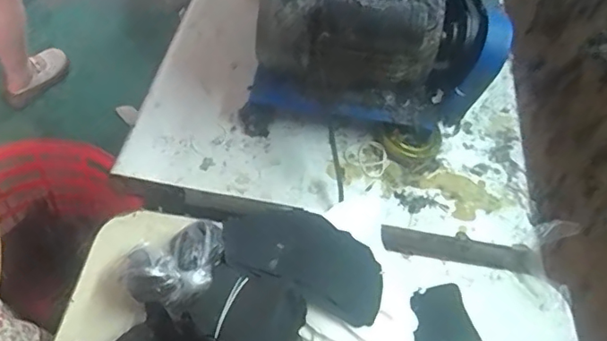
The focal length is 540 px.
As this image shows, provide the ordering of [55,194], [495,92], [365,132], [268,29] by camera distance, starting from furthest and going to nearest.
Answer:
1. [55,194]
2. [495,92]
3. [365,132]
4. [268,29]

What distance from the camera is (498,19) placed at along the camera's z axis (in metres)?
0.616

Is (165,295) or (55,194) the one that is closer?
(165,295)

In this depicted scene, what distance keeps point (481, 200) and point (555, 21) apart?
2.192ft

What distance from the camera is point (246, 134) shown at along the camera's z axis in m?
0.699

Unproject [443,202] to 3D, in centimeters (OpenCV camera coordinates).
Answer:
(16.7, 3.8, 66.4)

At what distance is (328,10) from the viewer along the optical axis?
0.579 metres

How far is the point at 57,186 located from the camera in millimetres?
1266

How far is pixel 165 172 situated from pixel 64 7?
1475 millimetres

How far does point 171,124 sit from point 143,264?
0.715 feet

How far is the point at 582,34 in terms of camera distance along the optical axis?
3.374 feet

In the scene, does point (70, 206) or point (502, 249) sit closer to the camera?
point (502, 249)

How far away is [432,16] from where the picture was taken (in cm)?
55.5

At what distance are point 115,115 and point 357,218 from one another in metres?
1.248

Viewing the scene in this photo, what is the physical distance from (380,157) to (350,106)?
0.245 ft

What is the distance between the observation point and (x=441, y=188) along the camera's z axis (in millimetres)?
676

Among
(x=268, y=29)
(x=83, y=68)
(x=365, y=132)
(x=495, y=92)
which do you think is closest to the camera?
(x=268, y=29)

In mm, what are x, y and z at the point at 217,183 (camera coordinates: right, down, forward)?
(-106, 16, 657)

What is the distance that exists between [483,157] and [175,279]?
410 mm

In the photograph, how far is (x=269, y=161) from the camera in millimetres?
682

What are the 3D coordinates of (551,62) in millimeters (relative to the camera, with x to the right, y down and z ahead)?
(531, -235, 1185)

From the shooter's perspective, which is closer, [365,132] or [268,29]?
[268,29]

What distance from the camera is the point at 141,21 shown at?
1886 millimetres
